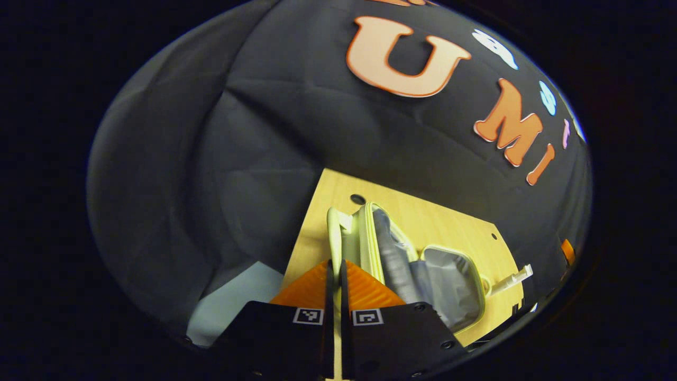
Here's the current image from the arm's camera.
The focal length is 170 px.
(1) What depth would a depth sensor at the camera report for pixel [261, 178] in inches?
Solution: About 24.2 in.
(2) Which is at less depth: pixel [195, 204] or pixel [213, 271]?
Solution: Pixel [195, 204].
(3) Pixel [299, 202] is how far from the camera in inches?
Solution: About 29.5 in.
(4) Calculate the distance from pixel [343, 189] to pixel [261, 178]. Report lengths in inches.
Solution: About 12.9 in.
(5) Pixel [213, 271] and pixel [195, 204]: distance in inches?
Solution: About 23.2 in.
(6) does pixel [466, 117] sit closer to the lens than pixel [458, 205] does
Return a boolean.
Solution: True
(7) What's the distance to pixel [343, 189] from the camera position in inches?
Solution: About 25.0 in.
